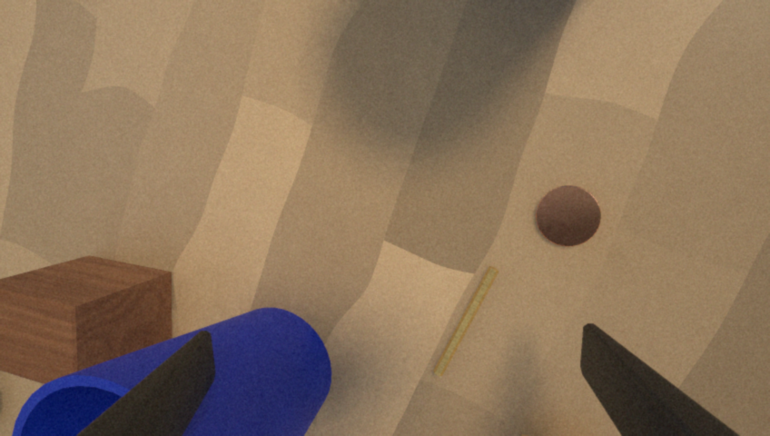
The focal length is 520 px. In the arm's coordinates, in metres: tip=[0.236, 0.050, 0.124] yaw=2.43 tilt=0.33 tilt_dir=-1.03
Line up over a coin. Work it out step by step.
Coin: at (568, 215)
Where the gripper would land: (441, 290)
Offset right in the image ≈ 0.043 m
Offset up in the image ≈ 0.029 m
Image right, in the arm's axes = (cos(yaw), sin(yaw)) = (cos(2.43), sin(2.43)) = (-0.757, 0.653)
Image up, in the arm's axes = (-sin(yaw), cos(yaw)) = (-0.653, -0.757)
Move = offset right × image right + offset up × image up = 0.043 × (-0.757, 0.653) + 0.029 × (-0.653, -0.757) = (-0.051, 0.006) m
Target = tip + move = (0.236, 0.050) + (-0.051, 0.006) = (0.185, 0.056) m
Distance to move = √((-0.051)² + 0.006²) = 0.051 m
Already lined up (within 0.02 m)? 0.051 ≥ 0.02, so no
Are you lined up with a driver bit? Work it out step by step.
Driver bit: at (466, 320)
Where the gripper would land: (441, 290)
Offset right in the image ≈ 0.009 m
Offset up in the image ≈ -0.009 m
Image right, in the arm's axes = (cos(yaw), sin(yaw)) = (cos(2.43), sin(2.43)) = (-0.757, 0.653)
Image up, in the arm's axes = (-sin(yaw), cos(yaw)) = (-0.653, -0.757)
Move = offset right × image right + offset up × image up = 0.009 × (-0.757, 0.653) + (-0.009) × (-0.653, -0.757) = (-0.001, 0.013) m
Target = tip + move = (0.236, 0.050) + (-0.001, 0.013) = (0.235, 0.063) m
Distance to move = √((-0.001)² + 0.013²) = 0.013 m
Lined up (within 0.02 m)? 0.013 < 0.02, so yes
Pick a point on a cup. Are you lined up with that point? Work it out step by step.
Cup: at (243, 395)
Where the gripper would land: (441, 290)
Offset right in the image ≈ -0.047 m
Offset up in the image ≈ -0.018 m
Image right, in the arm's axes = (cos(yaw), sin(yaw)) = (cos(2.43), sin(2.43)) = (-0.757, 0.653)
Image up, in the arm's axes = (-sin(yaw), cos(yaw)) = (-0.653, -0.757)
Move = offset right × image right + offset up × image up = -0.047 × (-0.757, 0.653) + (-0.018) × (-0.653, -0.757) = (0.047, -0.017) m
Target = tip + move = (0.236, 0.050) + (0.047, -0.017) = (0.283, 0.033) m
Distance to move = √(0.047² + (-0.017)²) = 0.050 m
Lined up (within 0.02 m)? 0.050 ≥ 0.02, so no
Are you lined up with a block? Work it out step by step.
Block: at (80, 315)
Where the gripper would land: (441, 290)
Offset right in the image ≈ -0.125 m
Offset up in the image ≈ -0.005 m
Image right, in the arm's axes = (cos(yaw), sin(yaw)) = (cos(2.43), sin(2.43)) = (-0.757, 0.653)
Image up, in the arm's axes = (-sin(yaw), cos(yaw)) = (-0.653, -0.757)
Move = offset right × image right + offset up × image up = -0.125 × (-0.757, 0.653) + (-0.005) × (-0.653, -0.757) = (0.098, -0.078) m
Target = tip + move = (0.236, 0.050) + (0.098, -0.078) = (0.334, -0.028) m
Distance to move = √(0.098² + (-0.078)²) = 0.125 m
Lined up (within 0.02 m)? 0.125 ≥ 0.02, so no
